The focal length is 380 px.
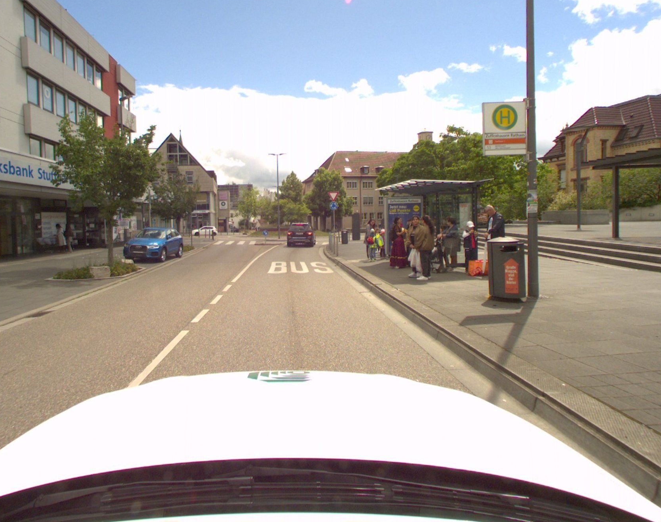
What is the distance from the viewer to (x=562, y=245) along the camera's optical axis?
1422 cm

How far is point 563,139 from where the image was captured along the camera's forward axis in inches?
1740

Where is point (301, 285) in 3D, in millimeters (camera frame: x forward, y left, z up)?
(10177, 835, -610)

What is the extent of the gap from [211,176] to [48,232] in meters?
43.1

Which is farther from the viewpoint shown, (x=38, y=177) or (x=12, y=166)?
(x=38, y=177)

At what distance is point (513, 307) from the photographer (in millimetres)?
6524

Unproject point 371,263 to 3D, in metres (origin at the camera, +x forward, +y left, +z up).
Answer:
(13.69, -1.30, -0.07)

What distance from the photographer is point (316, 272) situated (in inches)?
510

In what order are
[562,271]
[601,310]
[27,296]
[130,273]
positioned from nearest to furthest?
1. [601,310]
2. [27,296]
3. [562,271]
4. [130,273]

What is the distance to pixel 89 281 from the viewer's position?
10823 millimetres

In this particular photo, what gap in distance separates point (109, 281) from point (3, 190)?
27.0 ft

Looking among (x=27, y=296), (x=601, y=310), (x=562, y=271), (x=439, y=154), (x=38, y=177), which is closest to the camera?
(x=601, y=310)

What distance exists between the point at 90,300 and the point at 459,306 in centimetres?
766

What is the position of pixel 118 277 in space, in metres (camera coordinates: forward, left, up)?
(11.90, 7.09, -0.57)

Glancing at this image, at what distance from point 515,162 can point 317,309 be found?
23536 mm

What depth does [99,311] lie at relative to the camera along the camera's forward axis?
22.8 feet

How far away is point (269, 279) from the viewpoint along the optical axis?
11.2 metres

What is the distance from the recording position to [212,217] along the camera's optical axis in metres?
62.1

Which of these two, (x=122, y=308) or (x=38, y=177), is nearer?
(x=122, y=308)

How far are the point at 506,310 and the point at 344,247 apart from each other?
18.4 meters

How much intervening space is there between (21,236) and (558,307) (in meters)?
24.2

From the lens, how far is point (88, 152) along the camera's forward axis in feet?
38.1

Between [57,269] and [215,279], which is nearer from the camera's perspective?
[215,279]
